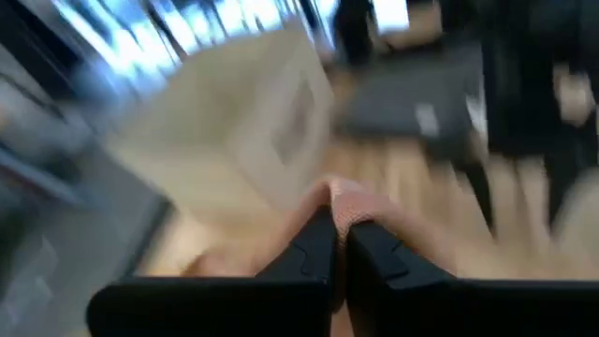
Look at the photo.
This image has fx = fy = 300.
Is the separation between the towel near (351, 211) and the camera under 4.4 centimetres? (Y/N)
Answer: N
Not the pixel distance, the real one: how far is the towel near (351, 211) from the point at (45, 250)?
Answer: 2.886 metres
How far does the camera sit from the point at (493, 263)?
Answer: 0.358 metres
